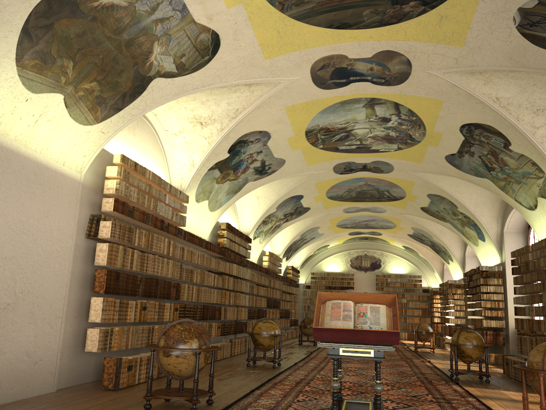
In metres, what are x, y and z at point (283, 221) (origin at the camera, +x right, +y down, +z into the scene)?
(0.56, 0.38, 24.43)

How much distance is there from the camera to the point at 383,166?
18.8 metres

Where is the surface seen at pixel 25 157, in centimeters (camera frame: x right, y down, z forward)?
(-420, -97, 803)

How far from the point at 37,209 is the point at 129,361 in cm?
350

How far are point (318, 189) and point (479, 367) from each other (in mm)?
10555

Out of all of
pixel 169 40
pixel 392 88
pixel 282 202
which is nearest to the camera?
pixel 169 40

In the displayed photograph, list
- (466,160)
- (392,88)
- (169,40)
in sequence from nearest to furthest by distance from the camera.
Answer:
(169,40) < (392,88) < (466,160)

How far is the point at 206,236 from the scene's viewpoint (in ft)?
55.7

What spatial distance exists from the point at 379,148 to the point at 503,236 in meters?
6.99

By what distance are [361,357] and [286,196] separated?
565 inches

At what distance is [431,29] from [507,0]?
1.65 metres

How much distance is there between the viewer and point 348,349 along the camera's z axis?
23.2ft

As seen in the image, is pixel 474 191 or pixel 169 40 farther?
pixel 474 191

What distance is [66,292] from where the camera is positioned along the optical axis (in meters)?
9.09

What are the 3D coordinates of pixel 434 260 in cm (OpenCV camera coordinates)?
(1181, 338, 3450)

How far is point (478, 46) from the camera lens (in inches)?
380

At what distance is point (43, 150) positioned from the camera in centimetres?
843

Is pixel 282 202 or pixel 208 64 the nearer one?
pixel 208 64

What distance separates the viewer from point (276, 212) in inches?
877

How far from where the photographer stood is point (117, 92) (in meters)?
9.25

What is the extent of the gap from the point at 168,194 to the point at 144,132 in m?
1.76

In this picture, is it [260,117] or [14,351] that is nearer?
[14,351]

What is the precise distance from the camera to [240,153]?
584 inches
